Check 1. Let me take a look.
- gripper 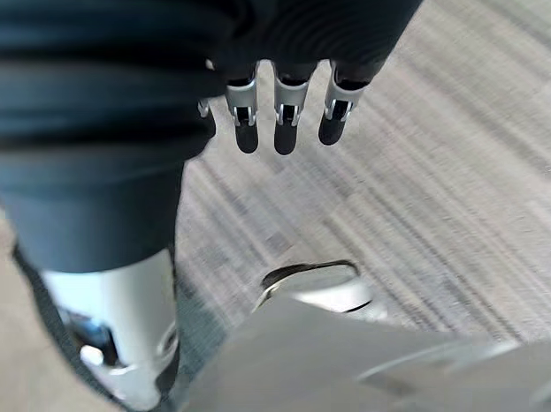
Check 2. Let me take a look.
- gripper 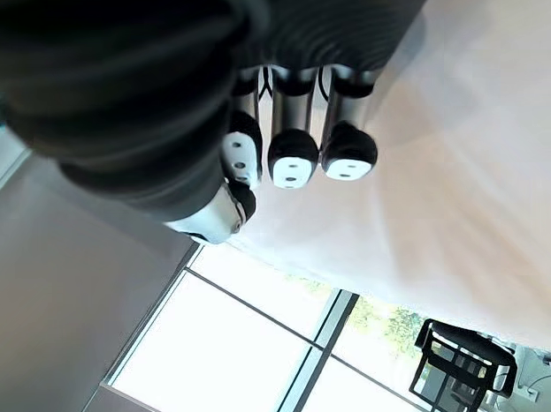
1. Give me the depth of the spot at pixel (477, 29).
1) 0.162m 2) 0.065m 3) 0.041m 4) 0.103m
4) 0.103m
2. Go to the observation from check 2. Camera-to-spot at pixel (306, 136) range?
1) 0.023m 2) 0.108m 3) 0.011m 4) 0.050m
2) 0.108m
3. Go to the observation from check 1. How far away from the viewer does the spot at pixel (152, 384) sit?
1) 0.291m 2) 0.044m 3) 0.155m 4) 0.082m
4) 0.082m
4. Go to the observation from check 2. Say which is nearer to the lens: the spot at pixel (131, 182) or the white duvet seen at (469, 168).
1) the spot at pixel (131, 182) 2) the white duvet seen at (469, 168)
1) the spot at pixel (131, 182)
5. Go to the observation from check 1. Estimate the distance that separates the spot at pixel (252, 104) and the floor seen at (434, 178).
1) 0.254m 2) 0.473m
2) 0.473m
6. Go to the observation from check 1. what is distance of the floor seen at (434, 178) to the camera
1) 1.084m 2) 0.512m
2) 0.512m
